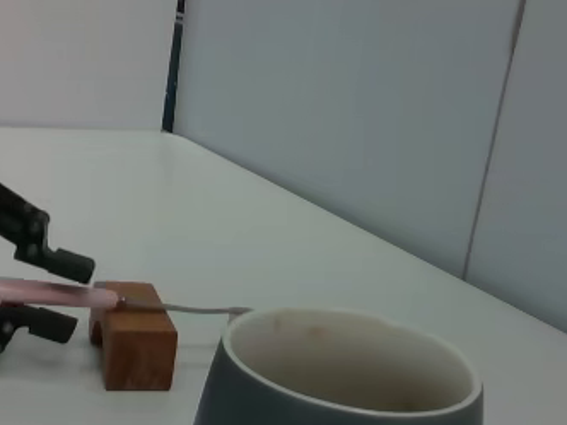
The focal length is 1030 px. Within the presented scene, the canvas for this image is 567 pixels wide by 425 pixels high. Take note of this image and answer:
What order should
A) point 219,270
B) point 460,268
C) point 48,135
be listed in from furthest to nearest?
point 48,135 > point 460,268 > point 219,270

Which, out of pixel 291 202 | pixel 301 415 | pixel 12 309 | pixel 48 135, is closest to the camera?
pixel 301 415

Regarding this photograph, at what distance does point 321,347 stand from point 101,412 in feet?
0.433

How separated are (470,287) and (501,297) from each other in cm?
2.1

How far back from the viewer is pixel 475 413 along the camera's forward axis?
298 mm

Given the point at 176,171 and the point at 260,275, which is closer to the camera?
the point at 260,275

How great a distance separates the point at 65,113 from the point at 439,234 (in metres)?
0.386

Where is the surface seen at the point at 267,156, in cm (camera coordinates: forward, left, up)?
(87.5, 1.4, 4.8)

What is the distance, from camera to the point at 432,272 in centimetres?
70.0

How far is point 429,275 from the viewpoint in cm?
69.0

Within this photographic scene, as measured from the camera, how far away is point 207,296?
58.4 cm

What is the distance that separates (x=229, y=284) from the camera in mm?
612

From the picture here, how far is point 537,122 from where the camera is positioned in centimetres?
63.9

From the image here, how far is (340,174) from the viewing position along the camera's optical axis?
79.7cm

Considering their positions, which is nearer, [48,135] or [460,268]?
[460,268]

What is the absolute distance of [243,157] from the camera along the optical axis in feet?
2.965

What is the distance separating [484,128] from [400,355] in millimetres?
363

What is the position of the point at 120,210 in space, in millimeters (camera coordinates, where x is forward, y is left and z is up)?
(720, 114, 1)

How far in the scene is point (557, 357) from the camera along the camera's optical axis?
22.79 inches

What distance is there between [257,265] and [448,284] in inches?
5.09

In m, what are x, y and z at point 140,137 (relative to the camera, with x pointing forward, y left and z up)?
(0.951, 0.131, 0.069)

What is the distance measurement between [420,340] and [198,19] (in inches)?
25.85

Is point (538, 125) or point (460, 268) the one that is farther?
point (460, 268)
